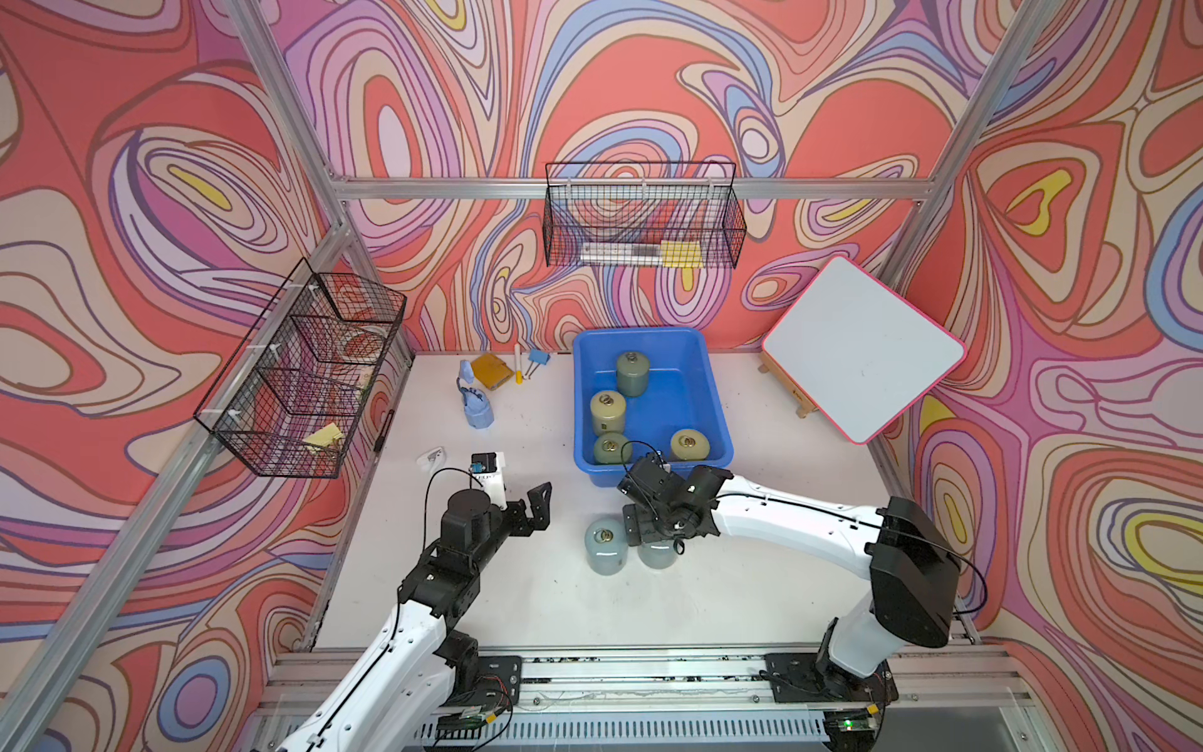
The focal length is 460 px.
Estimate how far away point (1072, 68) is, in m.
0.660
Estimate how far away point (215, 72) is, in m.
0.665
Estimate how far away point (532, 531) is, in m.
0.735
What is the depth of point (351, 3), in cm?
70.7
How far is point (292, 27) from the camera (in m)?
0.725
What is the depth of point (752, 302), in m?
1.159
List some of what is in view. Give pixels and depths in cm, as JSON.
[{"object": "olive green tea canister", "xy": [608, 408], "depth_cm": 100.0}, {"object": "wooden board easel", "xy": [805, 407], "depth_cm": 106.8}, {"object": "yellow sponge in basket", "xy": [329, 433], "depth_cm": 72.4}, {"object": "white board pink frame", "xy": [854, 365], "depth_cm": 98.8}, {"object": "amber square block", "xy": [492, 371], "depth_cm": 116.8}, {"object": "yellow box in basket", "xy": [675, 254], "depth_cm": 83.6}]
